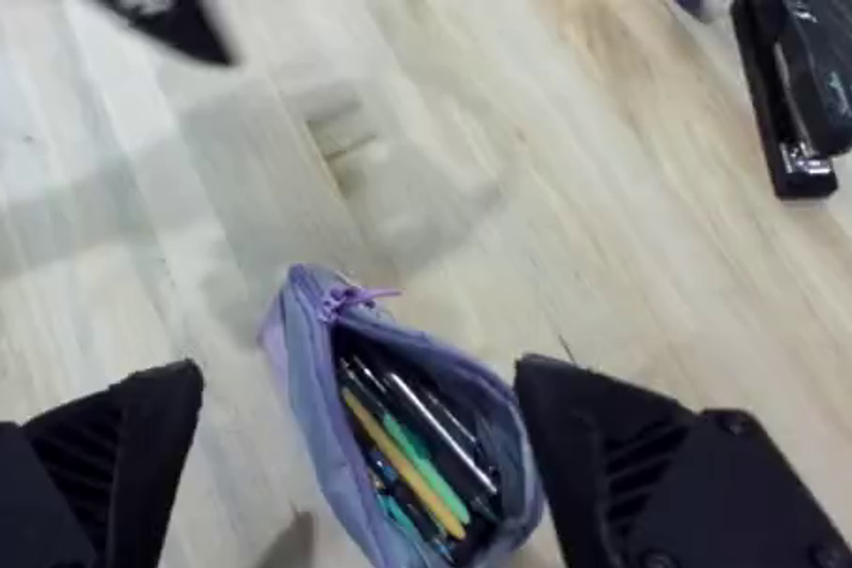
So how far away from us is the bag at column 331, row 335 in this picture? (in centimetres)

38.5 cm

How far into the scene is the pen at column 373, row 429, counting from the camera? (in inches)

16.3 in

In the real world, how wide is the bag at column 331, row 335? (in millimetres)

103 mm

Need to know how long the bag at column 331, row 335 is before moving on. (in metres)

0.205 m

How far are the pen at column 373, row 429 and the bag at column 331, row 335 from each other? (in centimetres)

6.8 cm

